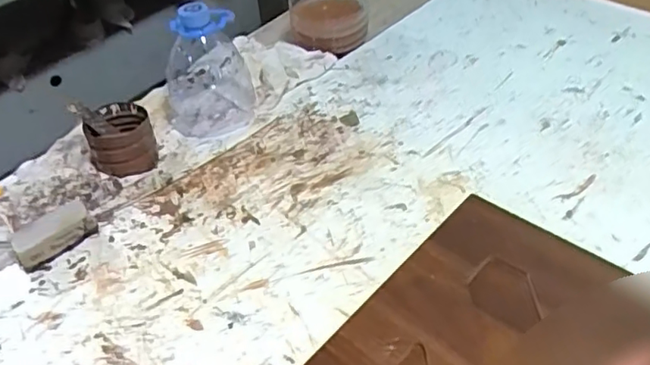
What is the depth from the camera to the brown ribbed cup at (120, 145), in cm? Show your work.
Opposite edges: (111, 103), (130, 175)
True span across the line of sight ≈ 7.8 cm
Span in the image = √((130 − 111)² + (175 − 103)²) = 74 px
Focal length ≈ 580 px
Distance = focal length × true span ÷ span in the image = 580 × 7.8 ÷ 74 = 61.1 cm
